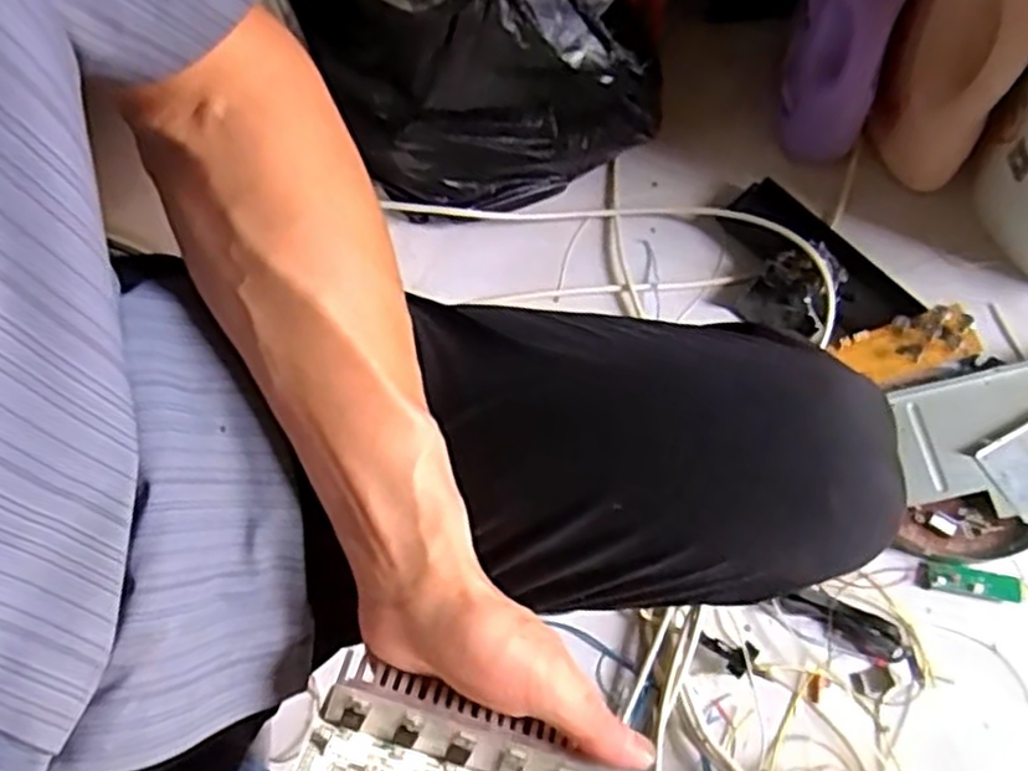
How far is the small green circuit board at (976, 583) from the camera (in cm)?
72.2
